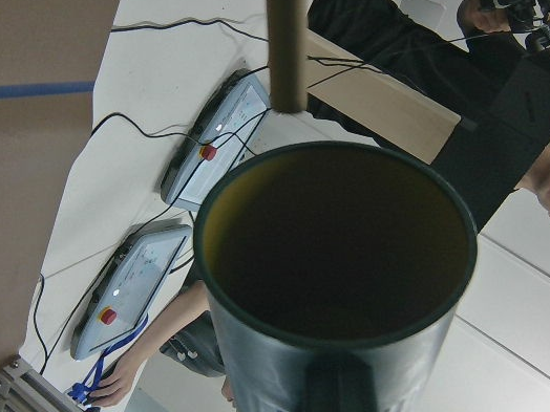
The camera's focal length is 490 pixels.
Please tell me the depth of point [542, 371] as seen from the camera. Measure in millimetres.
Approx. 2265 millimetres.

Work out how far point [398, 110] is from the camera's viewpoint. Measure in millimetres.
Approx. 934 millimetres.

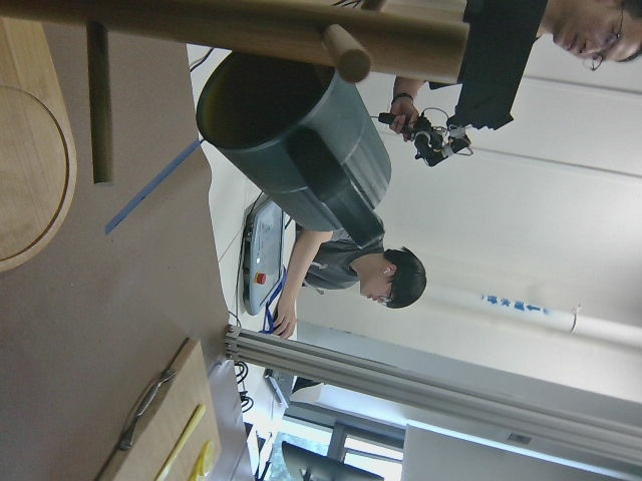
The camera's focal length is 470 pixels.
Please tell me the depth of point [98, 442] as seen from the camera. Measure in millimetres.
Approx. 509 millimetres.

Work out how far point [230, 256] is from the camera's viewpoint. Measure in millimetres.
Approx. 1055 millimetres.

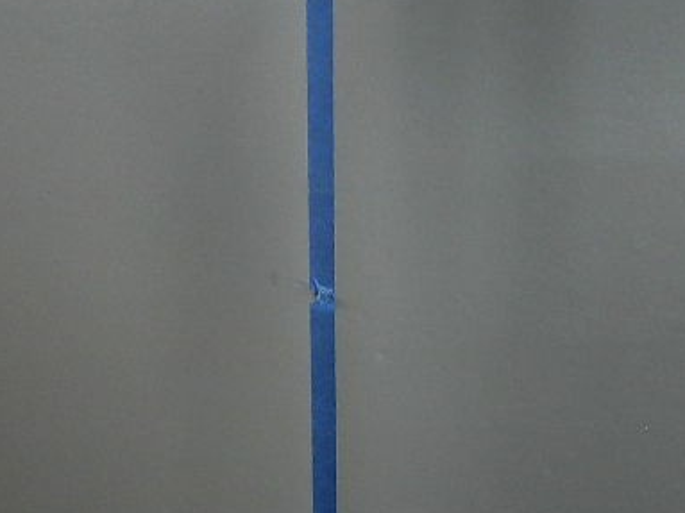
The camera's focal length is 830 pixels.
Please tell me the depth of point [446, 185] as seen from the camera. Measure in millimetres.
Approx. 318 millimetres.

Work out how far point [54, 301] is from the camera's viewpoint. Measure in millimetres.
Approx. 317 millimetres.

